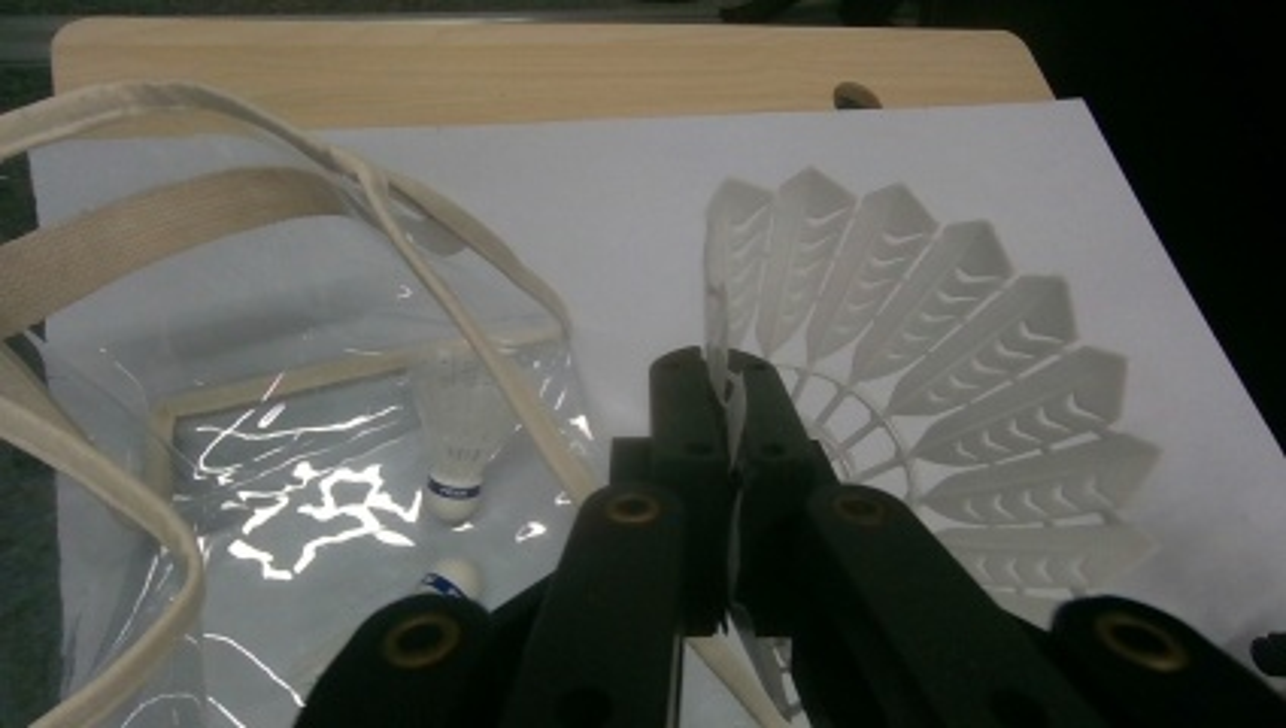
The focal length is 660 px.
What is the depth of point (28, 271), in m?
0.219
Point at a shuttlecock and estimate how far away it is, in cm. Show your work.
Pixel: (465, 417)
Edges: (456, 348), (477, 505)
Size in the image = √((477 - 456)² + (505 - 348)²) = 158 px
Real size ≈ 8.1 cm
Depth = focal length × real size / size in the image = 660 × 8.1 / 158 = 33.8 cm
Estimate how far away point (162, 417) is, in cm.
30.6
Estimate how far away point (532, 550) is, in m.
0.338
